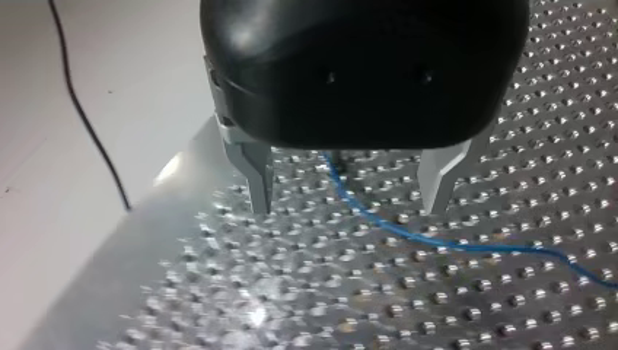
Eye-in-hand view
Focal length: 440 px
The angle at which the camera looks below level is 55 deg.
